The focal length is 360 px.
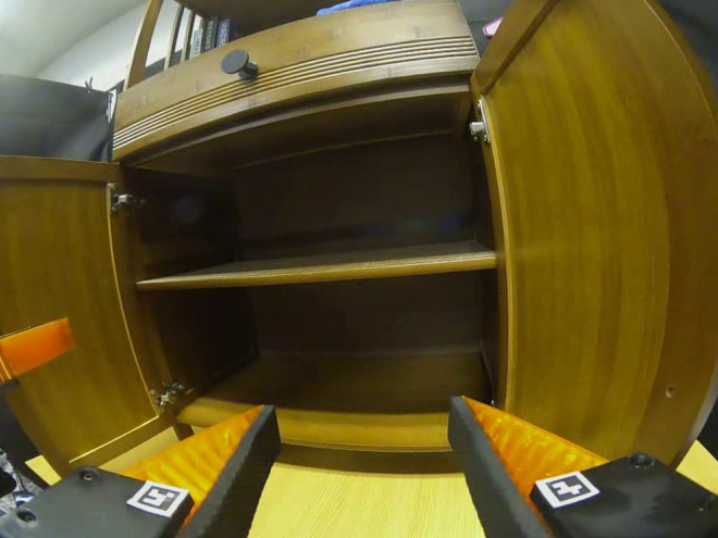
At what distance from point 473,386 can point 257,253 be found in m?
0.202

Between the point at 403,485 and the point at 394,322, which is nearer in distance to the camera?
the point at 403,485

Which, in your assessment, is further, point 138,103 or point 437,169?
point 437,169

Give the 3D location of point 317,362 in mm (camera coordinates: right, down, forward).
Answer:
(-33, 85, 267)

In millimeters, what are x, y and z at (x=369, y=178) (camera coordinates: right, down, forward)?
(8, -77, 256)

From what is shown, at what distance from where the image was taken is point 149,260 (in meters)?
0.181

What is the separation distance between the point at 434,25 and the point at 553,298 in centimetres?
12.7

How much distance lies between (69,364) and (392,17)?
0.232 meters

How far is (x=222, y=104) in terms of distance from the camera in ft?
0.433

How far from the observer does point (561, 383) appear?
2.77 inches

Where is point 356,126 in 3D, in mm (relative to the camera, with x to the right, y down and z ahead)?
(-1, -85, 169)

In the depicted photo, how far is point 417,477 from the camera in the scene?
15.2cm

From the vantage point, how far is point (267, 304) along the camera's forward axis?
287mm

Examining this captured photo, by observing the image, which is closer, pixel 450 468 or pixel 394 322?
pixel 450 468

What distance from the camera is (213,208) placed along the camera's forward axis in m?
0.248

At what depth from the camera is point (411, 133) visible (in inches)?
8.25

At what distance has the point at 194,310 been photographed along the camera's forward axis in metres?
0.219

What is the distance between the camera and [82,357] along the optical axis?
4.97 inches

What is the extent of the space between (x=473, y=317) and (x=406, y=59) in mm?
202

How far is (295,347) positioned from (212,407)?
0.343ft

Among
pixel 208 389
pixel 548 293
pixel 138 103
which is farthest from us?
pixel 208 389

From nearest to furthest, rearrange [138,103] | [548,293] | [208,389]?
1. [548,293]
2. [138,103]
3. [208,389]

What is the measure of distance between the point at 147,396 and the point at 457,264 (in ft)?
0.603
